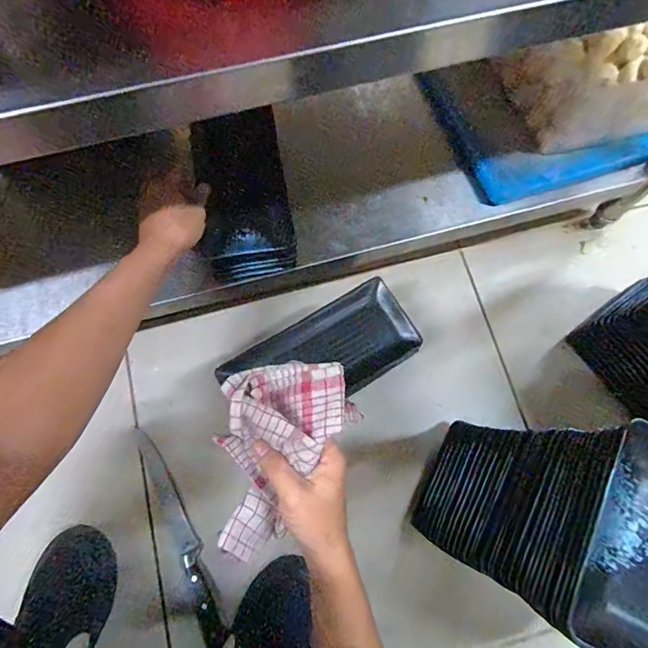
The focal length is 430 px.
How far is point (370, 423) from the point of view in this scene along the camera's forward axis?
2.241 feet

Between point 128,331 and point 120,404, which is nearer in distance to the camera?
point 128,331

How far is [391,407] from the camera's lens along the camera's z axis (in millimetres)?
688

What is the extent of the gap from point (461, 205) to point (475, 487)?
388 millimetres

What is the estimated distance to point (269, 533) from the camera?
402 mm

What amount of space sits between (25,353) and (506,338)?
0.67 m

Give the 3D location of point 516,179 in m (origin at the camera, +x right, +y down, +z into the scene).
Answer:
(0.283, -0.212, 0.625)

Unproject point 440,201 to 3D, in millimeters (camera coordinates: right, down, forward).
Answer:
(171, -180, 626)

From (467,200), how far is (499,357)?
26.2 centimetres

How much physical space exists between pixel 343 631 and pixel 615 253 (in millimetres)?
750

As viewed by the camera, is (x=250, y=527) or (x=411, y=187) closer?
(x=250, y=527)

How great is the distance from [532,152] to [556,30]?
0.15 m

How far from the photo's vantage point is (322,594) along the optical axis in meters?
0.37

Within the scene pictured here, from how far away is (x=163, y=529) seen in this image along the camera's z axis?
635mm

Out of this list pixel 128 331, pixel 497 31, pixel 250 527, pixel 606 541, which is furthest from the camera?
pixel 497 31

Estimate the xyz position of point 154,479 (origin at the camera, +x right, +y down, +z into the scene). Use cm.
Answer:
(-26.2, 24.1, 65.9)

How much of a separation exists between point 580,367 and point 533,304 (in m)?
0.12

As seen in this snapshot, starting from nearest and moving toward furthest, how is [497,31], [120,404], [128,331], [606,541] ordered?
1. [606,541]
2. [128,331]
3. [497,31]
4. [120,404]

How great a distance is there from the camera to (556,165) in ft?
2.04

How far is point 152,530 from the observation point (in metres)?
0.63

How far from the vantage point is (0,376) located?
33.8cm

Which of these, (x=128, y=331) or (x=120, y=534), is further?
(x=120, y=534)

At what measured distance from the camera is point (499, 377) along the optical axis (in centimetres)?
69.3
